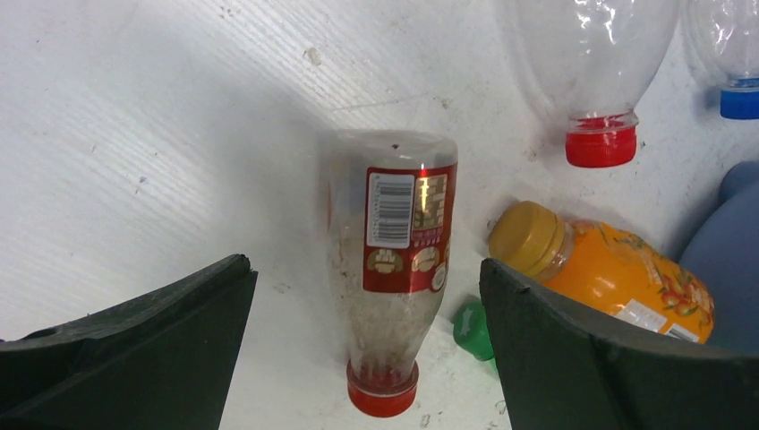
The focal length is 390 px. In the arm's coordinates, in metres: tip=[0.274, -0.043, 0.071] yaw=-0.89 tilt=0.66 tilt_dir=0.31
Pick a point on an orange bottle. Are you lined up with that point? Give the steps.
Orange bottle: pixel (584, 257)
Spot straight below the gripper: (354, 248)
Offset right in the picture ≈ 0.121 m
Offset up in the picture ≈ -0.016 m
Picture right, in the arm's axes = (cos(yaw), sin(yaw)) = (cos(-0.89), sin(-0.89)) = (0.629, -0.777)
Picture up, in the arm's axes = (-sin(yaw), cos(yaw)) = (0.777, 0.629)
Move = offset right × picture right + offset up × picture up = 0.121 × (0.629, -0.777) + (-0.016) × (0.777, 0.629) = (0.064, -0.104) m
New position = tip + move = (0.274, -0.043) + (0.064, -0.104) = (0.338, -0.147) m
Length of the move = √(0.064² + (-0.104)²) = 0.122 m
Lined up (within 0.02 m)? 0.122 ≥ 0.02, so no
